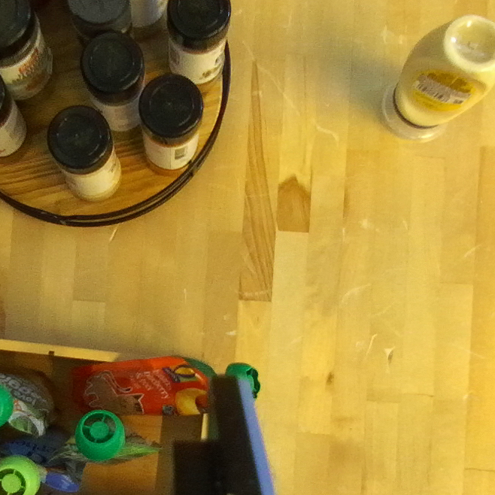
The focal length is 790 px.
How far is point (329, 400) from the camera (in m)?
0.667
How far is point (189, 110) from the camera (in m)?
0.545
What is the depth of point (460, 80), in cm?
55.0
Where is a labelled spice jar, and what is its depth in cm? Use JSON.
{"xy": [197, 14], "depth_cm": 54.3}
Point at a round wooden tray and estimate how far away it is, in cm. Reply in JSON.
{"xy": [22, 177], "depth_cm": 65.0}
